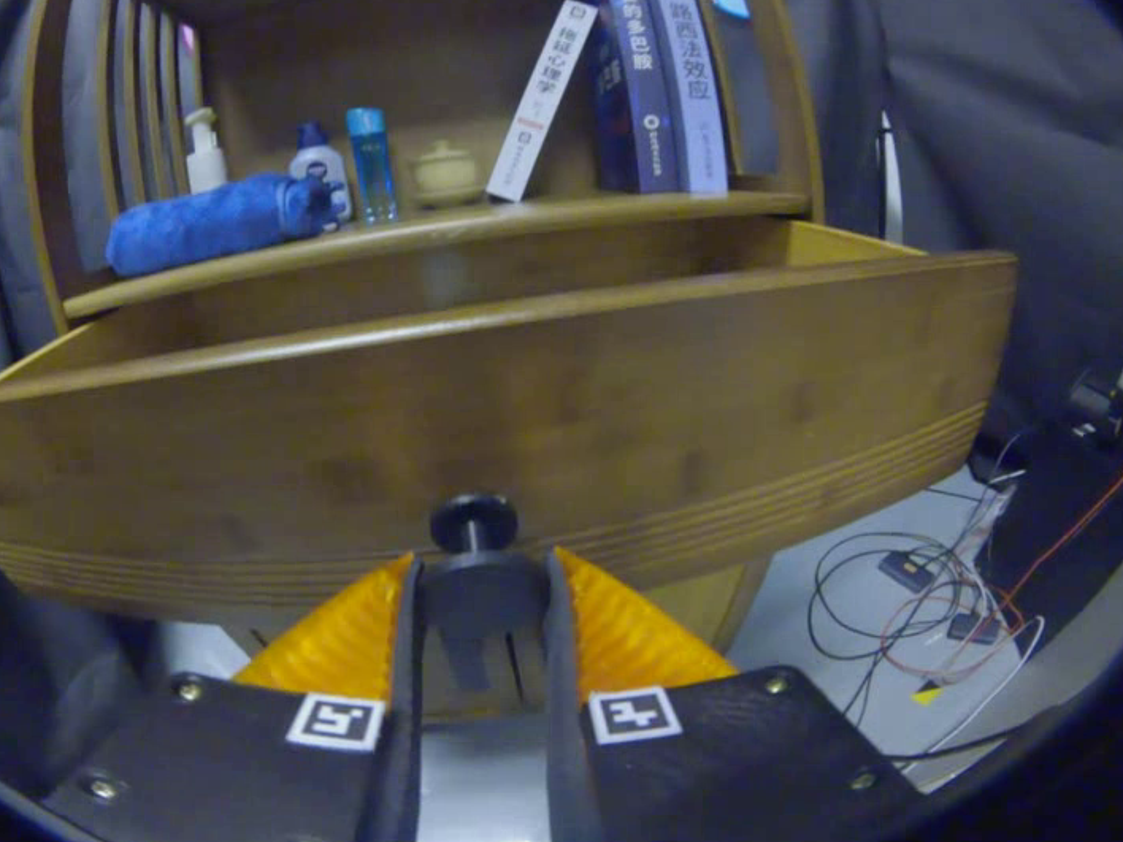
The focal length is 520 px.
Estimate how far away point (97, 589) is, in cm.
15.9
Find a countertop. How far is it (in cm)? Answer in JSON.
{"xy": [441, 235], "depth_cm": 28.6}
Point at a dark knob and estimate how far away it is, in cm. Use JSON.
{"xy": [475, 524], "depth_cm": 15.0}
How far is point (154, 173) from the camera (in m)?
0.399
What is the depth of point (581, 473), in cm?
15.5
